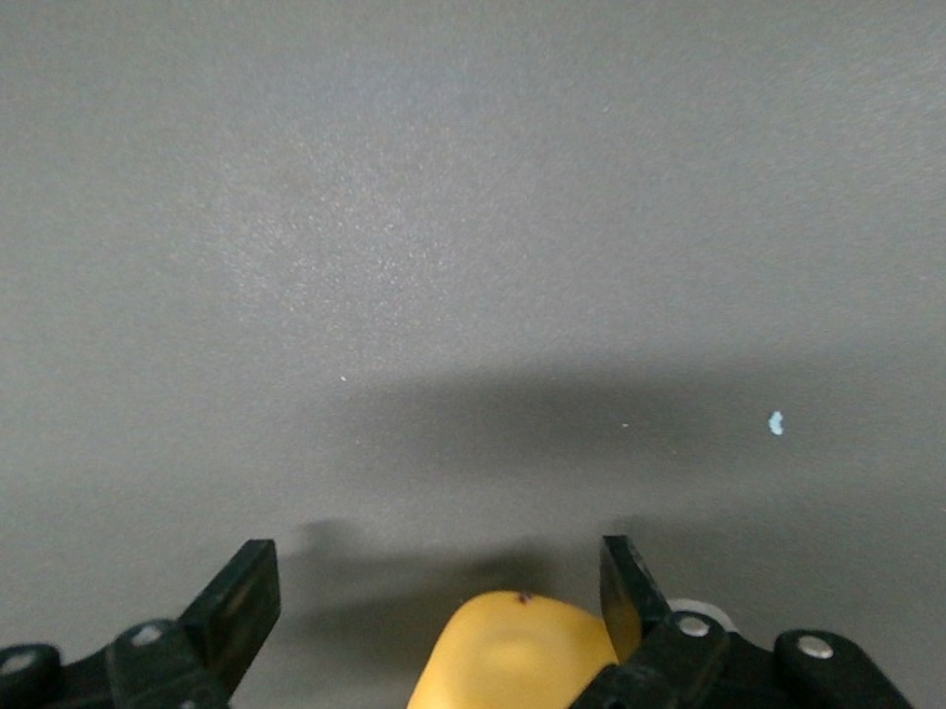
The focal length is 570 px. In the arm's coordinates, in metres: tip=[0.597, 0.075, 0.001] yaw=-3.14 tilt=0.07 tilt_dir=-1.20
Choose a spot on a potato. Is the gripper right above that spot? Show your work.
Potato: at (516, 650)
Spot straight below the gripper: (443, 566)
Offset right in the image ≈ 0.020 m
Offset up in the image ≈ -0.004 m
Image right, in the arm's axes = (cos(yaw), sin(yaw)) = (cos(-3.14), sin(-3.14)) = (-1.000, -0.002)
Image up, in the arm's axes = (-sin(yaw), cos(yaw)) = (0.002, -1.000)
Move = offset right * image right + offset up * image up = 0.020 * (-1.000, -0.002) + (-0.004) * (0.002, -1.000) = (-0.020, 0.004) m
Goal = tip + move = (0.597, 0.075) + (-0.020, 0.004) = (0.577, 0.079) m
Distance to move = sqrt((-0.020)^2 + 0.004^2) = 0.02040 m
Lined up (within 0.02 m)? 0.02040 >= 0.02, so no
